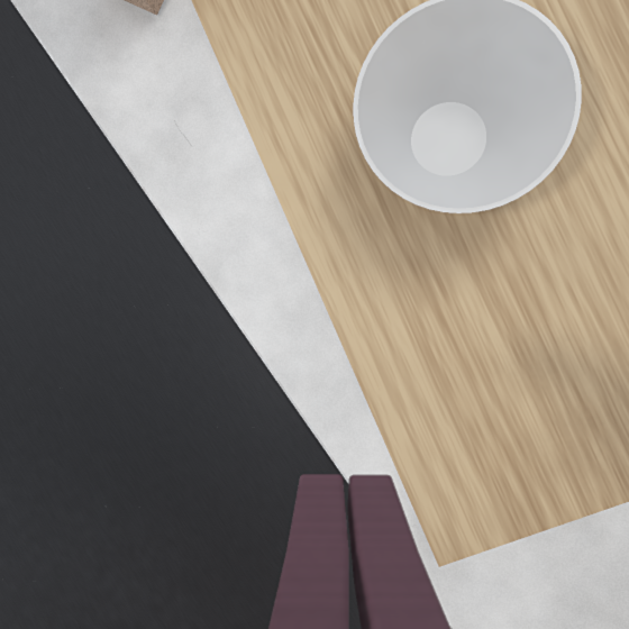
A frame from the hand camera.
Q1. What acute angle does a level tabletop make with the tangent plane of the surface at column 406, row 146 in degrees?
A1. 56 degrees

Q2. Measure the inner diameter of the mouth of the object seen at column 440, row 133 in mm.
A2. 96 millimetres

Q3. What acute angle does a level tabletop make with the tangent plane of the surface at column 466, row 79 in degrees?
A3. 57 degrees

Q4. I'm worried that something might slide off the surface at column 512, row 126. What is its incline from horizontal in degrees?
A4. 57 degrees

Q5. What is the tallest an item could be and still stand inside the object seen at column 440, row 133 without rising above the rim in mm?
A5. 44 millimetres

